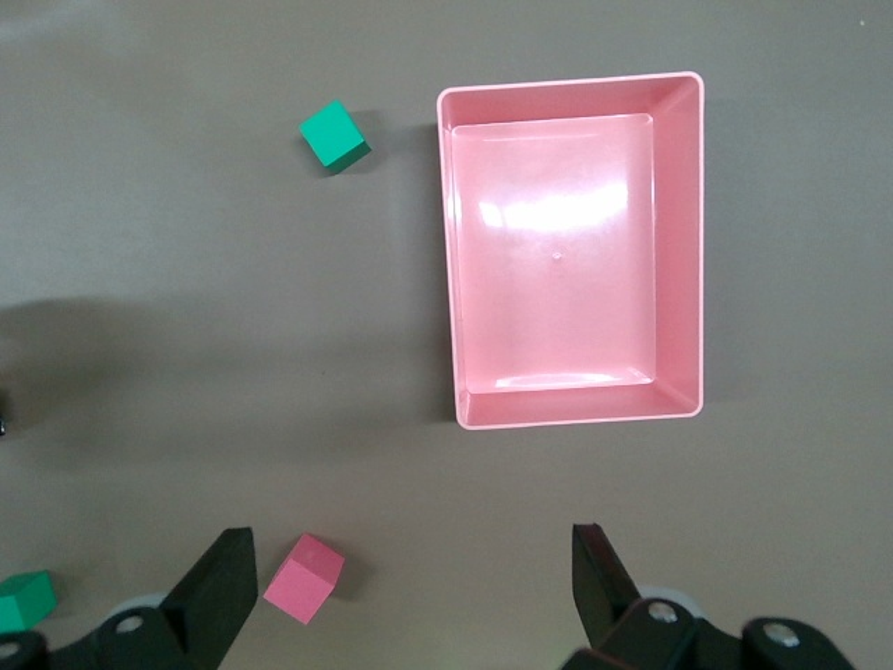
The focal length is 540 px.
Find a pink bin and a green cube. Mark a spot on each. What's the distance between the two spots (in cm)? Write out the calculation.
Pink bin: at (575, 177), depth ≈ 59.0 cm
Green cube: at (329, 131), depth ≈ 54.1 cm
Gap across the image ≈ 26.0 cm
Depth gap = 59.0 - 54.1 = 4.9 cm
Total distance = √(gap across the image² + depth gap²) = √(26.0² + 4.9²) = 26.5 cm
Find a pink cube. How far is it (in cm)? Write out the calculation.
Pixel: (304, 579)
Opposite edges: (283, 564), (329, 594)
Apparent size = √((329 - 283)² + (594 - 564)²) = 55 px
Actual size ≈ 6.1 cm
Distance = focal length · actual size / apparent size = 540 · 6.1 / 55 = 59.9 cm
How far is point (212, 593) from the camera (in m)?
0.123
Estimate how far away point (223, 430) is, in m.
0.643
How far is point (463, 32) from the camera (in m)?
0.570
